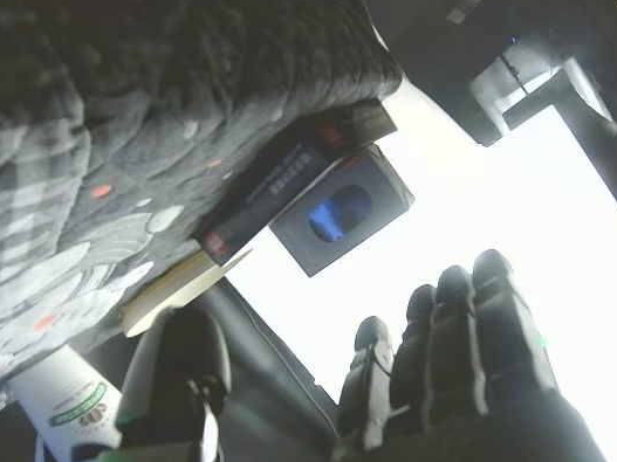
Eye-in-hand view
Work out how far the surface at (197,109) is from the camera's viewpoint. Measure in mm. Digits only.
161
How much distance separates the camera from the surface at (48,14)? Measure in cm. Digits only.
13.1
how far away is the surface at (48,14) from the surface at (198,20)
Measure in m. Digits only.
0.060
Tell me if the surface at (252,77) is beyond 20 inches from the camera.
No
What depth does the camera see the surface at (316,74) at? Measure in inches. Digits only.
8.6
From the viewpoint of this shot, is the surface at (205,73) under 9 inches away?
Yes
